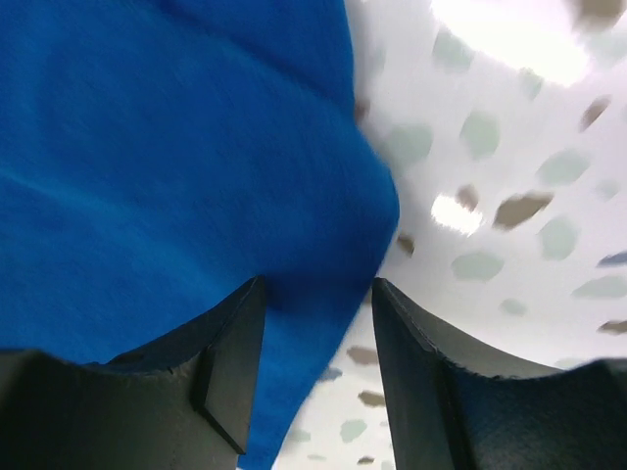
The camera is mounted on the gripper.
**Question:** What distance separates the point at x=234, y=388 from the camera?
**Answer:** 9.8 centimeters

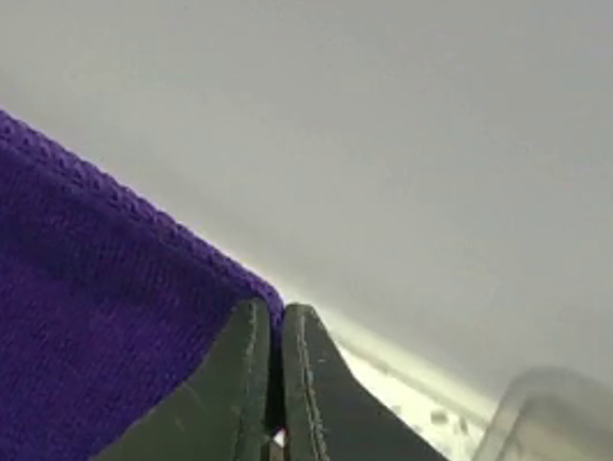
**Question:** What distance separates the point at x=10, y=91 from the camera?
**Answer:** 77.2 centimeters

